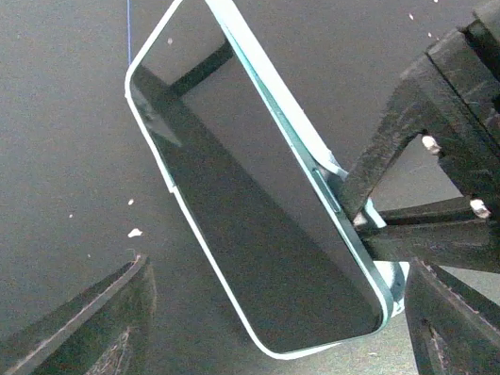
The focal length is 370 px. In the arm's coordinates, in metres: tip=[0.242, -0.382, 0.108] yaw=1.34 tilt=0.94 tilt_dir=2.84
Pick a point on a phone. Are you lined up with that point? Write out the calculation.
Phone: pixel (284, 290)
Spot straight below the gripper: (266, 307)
Error right in the image ~ 0.007 m
Error up in the image ~ 0.006 m
Image right, in the arm's axes = (cos(yaw), sin(yaw)) = (cos(1.34), sin(1.34)) = (0.229, 0.973)
Image up, in the arm's axes = (-sin(yaw), cos(yaw)) = (-0.973, 0.229)
Move = error right * image right + error up * image up = 0.007 * (0.229, 0.973) + 0.006 * (-0.973, 0.229) = (-0.004, 0.008) m
New position = tip + move = (0.242, -0.382) + (-0.004, 0.008) = (0.238, -0.374) m
Length of the move = sqrt((-0.004)**2 + 0.008**2) = 0.009 m
Lined up (within 0.02 m)? 0.009 < 0.02, so yes
